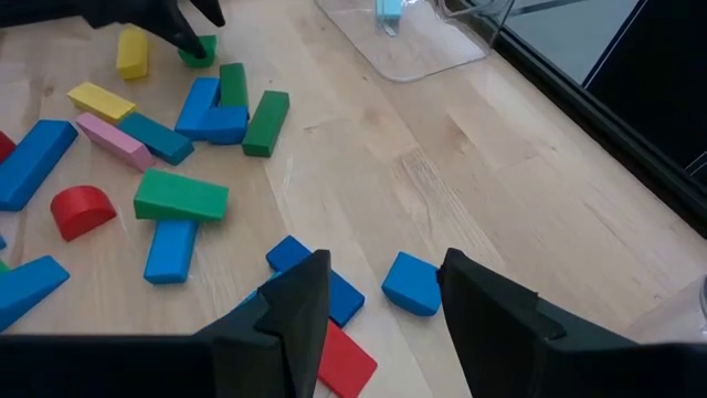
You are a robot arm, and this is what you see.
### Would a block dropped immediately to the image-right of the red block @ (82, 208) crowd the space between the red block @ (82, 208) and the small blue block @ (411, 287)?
Yes.

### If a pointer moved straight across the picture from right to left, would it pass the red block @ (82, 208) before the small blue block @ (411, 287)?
No.

